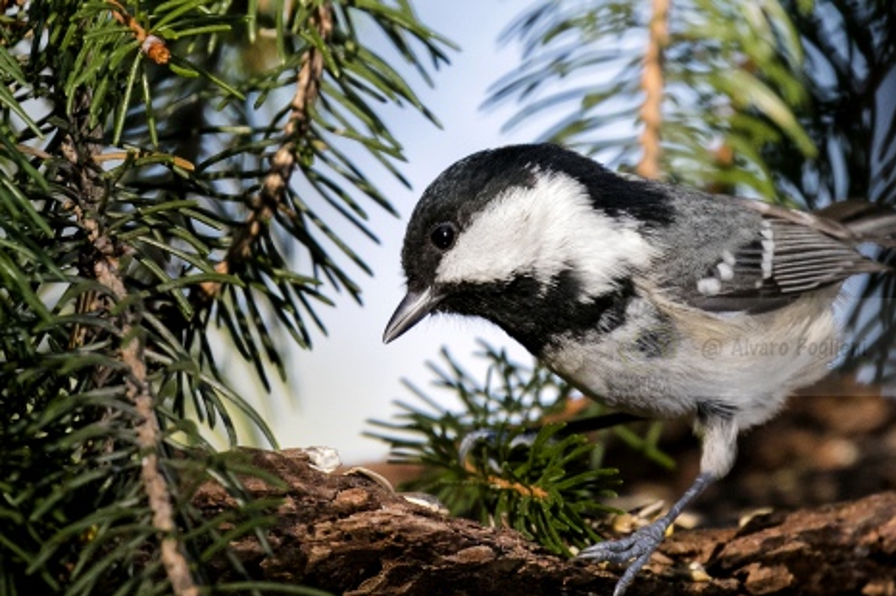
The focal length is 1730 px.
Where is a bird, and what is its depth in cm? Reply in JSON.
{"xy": [641, 291], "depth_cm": 27.9}
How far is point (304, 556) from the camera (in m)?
0.198
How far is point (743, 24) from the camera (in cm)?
28.2
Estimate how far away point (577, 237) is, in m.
0.276
